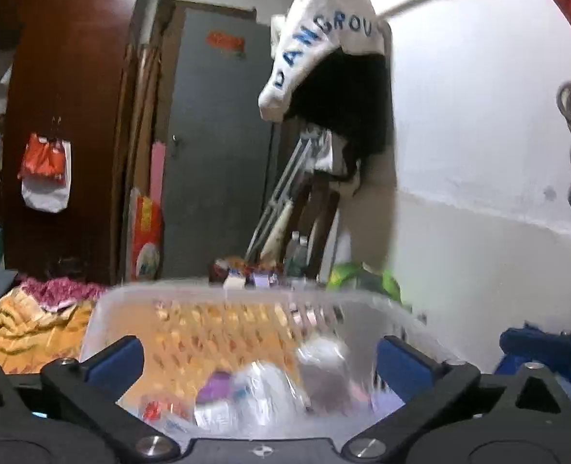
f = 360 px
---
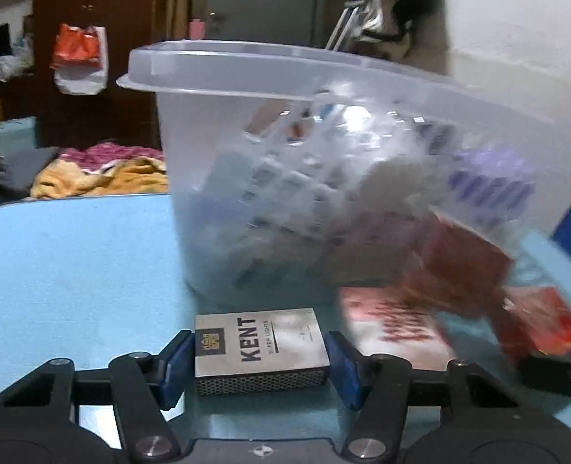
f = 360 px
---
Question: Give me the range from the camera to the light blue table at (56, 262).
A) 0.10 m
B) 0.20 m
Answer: B

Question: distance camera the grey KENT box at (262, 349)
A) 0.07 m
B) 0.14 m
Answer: B

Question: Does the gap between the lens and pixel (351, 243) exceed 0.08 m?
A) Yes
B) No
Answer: A

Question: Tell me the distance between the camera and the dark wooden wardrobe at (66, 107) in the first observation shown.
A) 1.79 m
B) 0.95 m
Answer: A

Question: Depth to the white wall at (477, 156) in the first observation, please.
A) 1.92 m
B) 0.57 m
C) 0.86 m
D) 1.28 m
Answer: C

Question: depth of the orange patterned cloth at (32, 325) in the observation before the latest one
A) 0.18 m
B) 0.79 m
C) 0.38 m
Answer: B

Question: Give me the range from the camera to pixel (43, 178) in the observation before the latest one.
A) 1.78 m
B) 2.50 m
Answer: A

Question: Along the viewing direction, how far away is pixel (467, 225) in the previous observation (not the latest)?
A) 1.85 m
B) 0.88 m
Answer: B

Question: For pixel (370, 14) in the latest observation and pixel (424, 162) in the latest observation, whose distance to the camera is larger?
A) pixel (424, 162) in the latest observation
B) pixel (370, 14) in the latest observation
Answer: B

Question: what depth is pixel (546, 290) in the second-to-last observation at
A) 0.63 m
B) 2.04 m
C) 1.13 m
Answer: A

